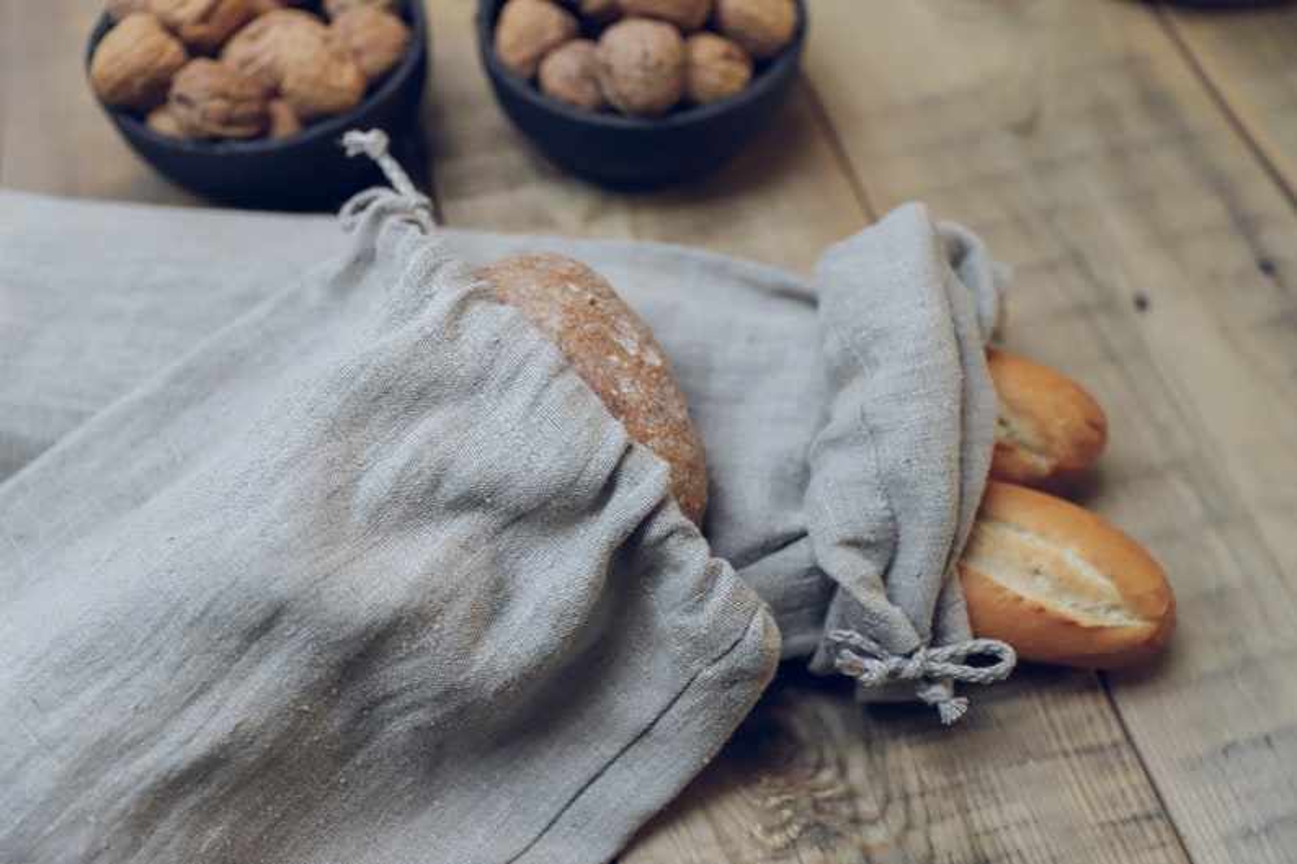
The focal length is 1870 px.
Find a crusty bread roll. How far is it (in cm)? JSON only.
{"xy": [610, 360], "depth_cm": 66.0}
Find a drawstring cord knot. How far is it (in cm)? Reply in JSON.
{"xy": [922, 667], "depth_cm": 66.2}
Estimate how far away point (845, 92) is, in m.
0.914
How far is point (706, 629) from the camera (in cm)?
64.0
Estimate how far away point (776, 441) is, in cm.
71.3
